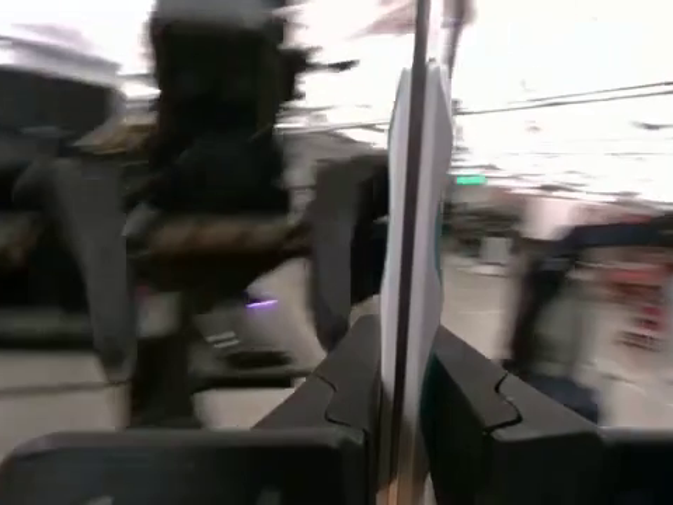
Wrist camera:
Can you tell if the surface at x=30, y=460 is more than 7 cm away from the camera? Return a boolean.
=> False
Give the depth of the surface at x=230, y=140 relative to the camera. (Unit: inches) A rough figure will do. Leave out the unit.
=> 7
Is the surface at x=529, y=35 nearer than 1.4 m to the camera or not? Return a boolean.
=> False
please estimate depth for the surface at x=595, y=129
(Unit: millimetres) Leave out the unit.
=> 3288
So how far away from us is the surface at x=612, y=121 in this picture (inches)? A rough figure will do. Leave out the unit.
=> 128
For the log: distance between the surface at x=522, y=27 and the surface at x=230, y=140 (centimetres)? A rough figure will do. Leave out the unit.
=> 364
